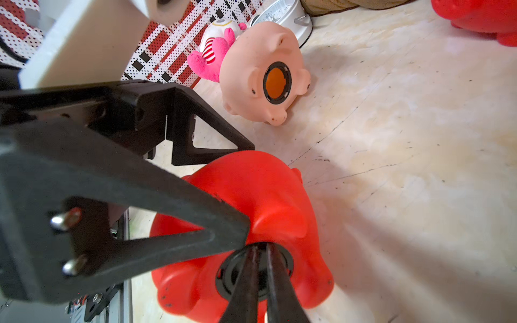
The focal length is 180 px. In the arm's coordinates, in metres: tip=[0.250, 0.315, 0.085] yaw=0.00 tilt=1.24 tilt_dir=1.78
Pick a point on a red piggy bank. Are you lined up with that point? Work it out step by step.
Red piggy bank: pixel (465, 18)
Going straight down, the gripper lands at: (261, 261)
Offset right in the picture ≈ 0.170 m
Offset up in the picture ≈ 0.146 m
Picture right, in the arm's axes = (cos(yaw), sin(yaw)) = (cos(0.00), sin(0.00)) = (1.000, 0.000)
Picture up, in the arm's axes = (-sin(yaw), cos(yaw)) = (0.000, 1.000)
Move = offset right × picture right + offset up × picture up = 0.170 × (1.000, 0.000) + 0.146 × (0.000, 1.000) = (0.170, 0.146) m
Target = tip + move = (0.250, 0.315) + (0.170, 0.146) = (0.420, 0.461) m
Distance to move = √(0.170² + 0.146²) = 0.224 m
Lined up (within 0.02 m)? 0.224 ≥ 0.02, so no
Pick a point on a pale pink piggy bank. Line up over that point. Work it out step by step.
Pale pink piggy bank: pixel (264, 76)
Going straight down, the gripper lands at: (261, 261)
Offset right in the picture ≈ 0.008 m
Offset up in the picture ≈ 0.174 m
Picture right, in the arm's axes = (cos(yaw), sin(yaw)) = (cos(0.00), sin(0.00)) = (1.000, 0.000)
Picture up, in the arm's axes = (-sin(yaw), cos(yaw)) = (0.000, 1.000)
Move = offset right × picture right + offset up × picture up = 0.008 × (1.000, 0.000) + 0.174 × (0.000, 1.000) = (0.008, 0.174) m
Target = tip + move = (0.250, 0.315) + (0.008, 0.174) = (0.258, 0.489) m
Distance to move = √(0.008² + 0.174²) = 0.174 m
Already lined up (within 0.02 m)? 0.174 ≥ 0.02, so no
